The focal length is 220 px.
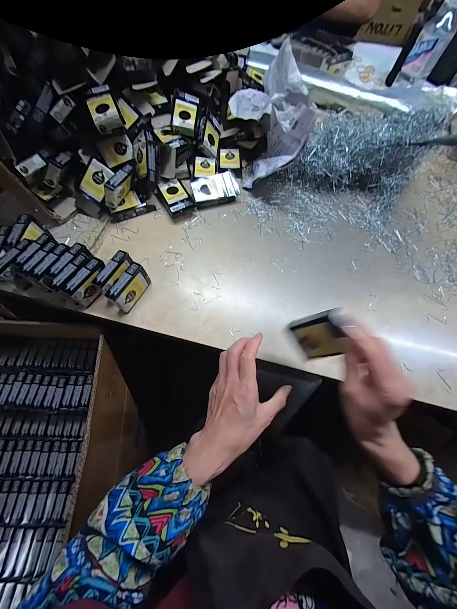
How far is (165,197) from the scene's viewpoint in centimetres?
46.4

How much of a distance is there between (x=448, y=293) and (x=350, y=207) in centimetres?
25.4

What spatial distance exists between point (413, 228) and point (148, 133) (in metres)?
0.593

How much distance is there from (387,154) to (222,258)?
39.9 centimetres

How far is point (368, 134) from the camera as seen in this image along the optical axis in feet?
1.443

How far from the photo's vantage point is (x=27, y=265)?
350mm

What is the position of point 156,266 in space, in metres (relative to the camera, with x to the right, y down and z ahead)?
(-0.139, -0.073, 0.423)

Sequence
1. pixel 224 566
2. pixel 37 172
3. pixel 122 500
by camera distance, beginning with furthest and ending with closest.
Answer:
pixel 37 172 > pixel 122 500 > pixel 224 566

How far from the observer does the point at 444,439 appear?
451mm

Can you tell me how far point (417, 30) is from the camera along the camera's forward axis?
1.888 ft

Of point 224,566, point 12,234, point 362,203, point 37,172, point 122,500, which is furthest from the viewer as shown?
point 362,203

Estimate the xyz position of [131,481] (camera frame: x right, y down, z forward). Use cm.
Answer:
(-11.4, 20.7, 25.8)

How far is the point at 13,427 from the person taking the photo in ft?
1.672

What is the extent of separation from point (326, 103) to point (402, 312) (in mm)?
611

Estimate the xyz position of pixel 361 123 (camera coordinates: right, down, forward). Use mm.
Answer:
(266, -361, 440)

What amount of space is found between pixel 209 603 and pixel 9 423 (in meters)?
0.590

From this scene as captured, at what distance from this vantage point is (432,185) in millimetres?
528

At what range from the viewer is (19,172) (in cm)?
38.8

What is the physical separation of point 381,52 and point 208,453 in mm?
1257

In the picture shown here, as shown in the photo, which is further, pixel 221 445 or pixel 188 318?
pixel 188 318

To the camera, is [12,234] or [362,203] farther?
[362,203]

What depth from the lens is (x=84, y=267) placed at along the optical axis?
0.350 metres
